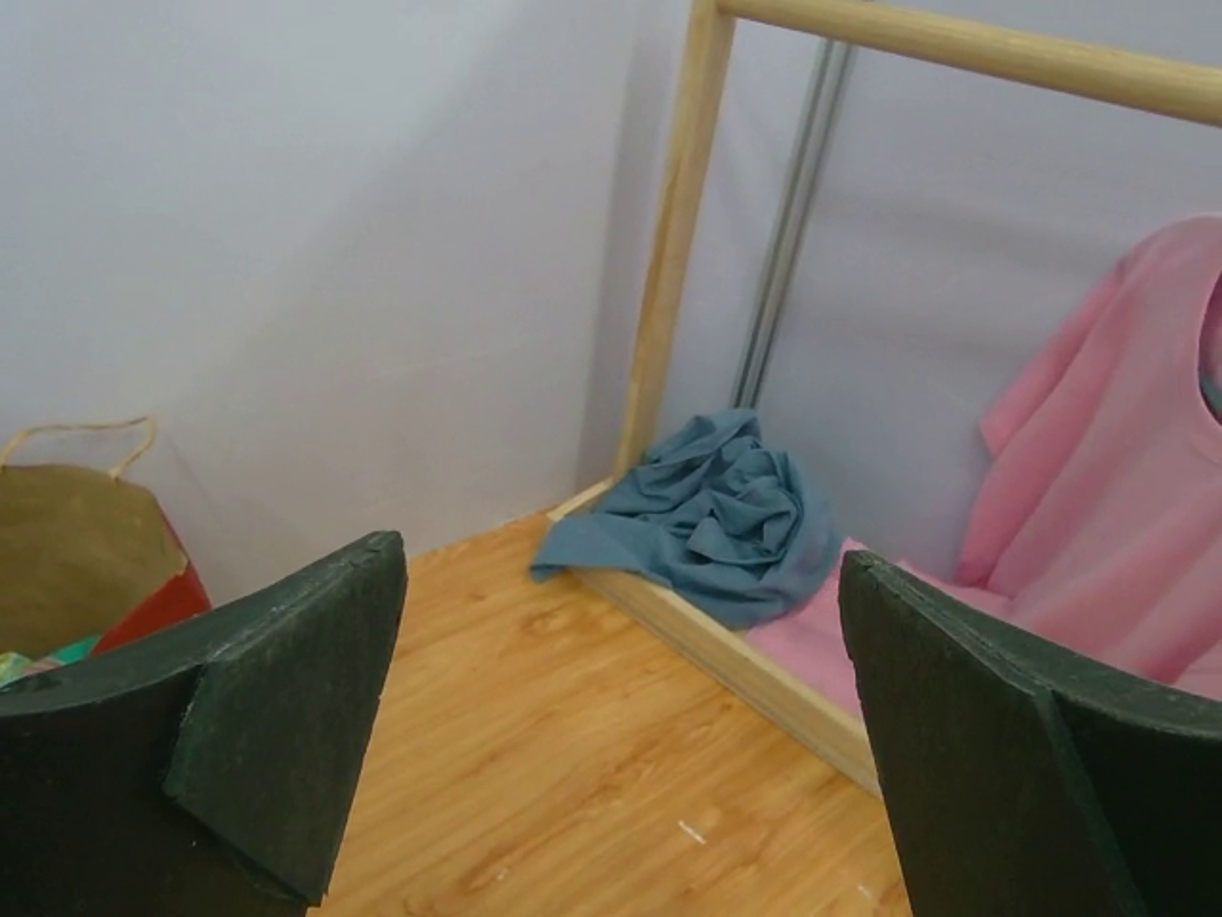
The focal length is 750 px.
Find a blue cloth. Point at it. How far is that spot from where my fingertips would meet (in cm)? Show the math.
Where the fingertips would meet: at (619, 558), depth ≈ 14.9 cm
Blue cloth: at (705, 507), depth ≈ 83.5 cm
Forward = object depth - fingertip depth = 83.5 - 14.9 = 68.6 cm
Right of the fingertips ≈ 9.3 cm
Down from the fingertips ≈ 2.8 cm
Straight-line distance = sqrt(forward^2 + right^2 + down^2) = sqrt(68.6^2 + 9.3^2 + 2.8^2) = 69.3 cm
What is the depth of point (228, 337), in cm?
57.4
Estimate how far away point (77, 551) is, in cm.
51.6
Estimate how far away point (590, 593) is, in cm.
81.4
